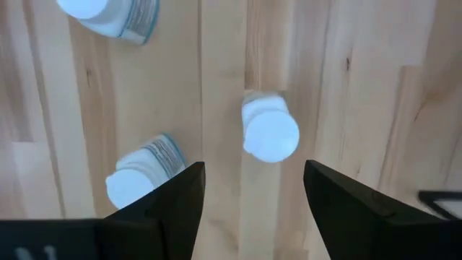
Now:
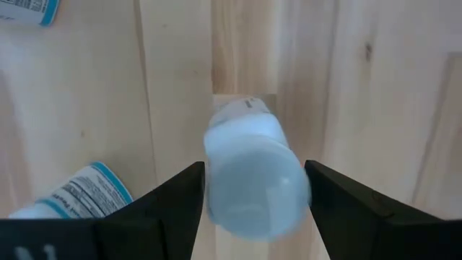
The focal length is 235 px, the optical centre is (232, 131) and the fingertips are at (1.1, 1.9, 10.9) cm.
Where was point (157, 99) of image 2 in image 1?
[207, 91]
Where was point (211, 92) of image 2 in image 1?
[243, 87]
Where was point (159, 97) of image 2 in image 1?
[208, 90]
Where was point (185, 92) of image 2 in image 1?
[226, 87]
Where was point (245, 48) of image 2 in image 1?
[267, 59]
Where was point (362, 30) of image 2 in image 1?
[344, 49]
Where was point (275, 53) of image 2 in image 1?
[286, 63]
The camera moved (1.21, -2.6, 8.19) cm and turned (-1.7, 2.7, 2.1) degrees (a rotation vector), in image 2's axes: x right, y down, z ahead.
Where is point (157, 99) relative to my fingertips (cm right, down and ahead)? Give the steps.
Match in image 1: (207, 91)
Lens distortion: small
With the camera's turn undone = (207, 91) rotated by (1.7, -2.7, -2.1) degrees = (194, 85)
Disparity in x = 194 - 157 = 37 px
Pixels from centre = 194 - 232 = -38 px
Depth = (focal length * move right - pixels from centre * move ahead) / disparity = (235 * 1.21 - (-38) * 8.19) / 37 = (284.35 - (-311.22)) / 37 = 595.57 / 37 = 16.1 cm
Right of the camera = (x - centre x) * depth / focal length = (157 - 232) * 16.1 / 235 = -5.1 cm
Down from the camera = (y - centre y) * depth / focal length = (99 - 131) * 16.1 / 235 = -2.2 cm
Offset = (right, down, depth) - fingertips = (-5.1, -2.2, 16.1) - (1.1, 1.9, 10.9) = (-6.2, -4.1, 5.2) cm
Between the fingers? no
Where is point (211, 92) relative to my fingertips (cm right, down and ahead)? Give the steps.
Match in image 1: (243, 87)
Lens distortion: small
With the camera's turn undone = (243, 87) rotated by (1.7, -2.7, -2.1) degrees = (230, 80)
Disparity in x = 230 - 211 = 19 px
Pixels from centre = 230 - 232 = -2 px
Depth = (focal length * move right - pixels from centre * move ahead) / disparity = (235 * 1.21 - (-2) * 8.19) / 19 = (284.35 - (-16.38)) / 19 = 300.73 / 19 = 15.8 cm
Right of the camera = (x - centre x) * depth / focal length = (211 - 232) * 15.8 / 235 = -1.4 cm
Down from the camera = (y - centre y) * depth / focal length = (92 - 131) * 15.8 / 235 = -2.6 cm
Offset = (right, down, depth) - fingertips = (-1.4, -2.6, 15.8) - (1.1, 1.9, 10.9) = (-2.5, -4.5, 4.9) cm
Between the fingers? no
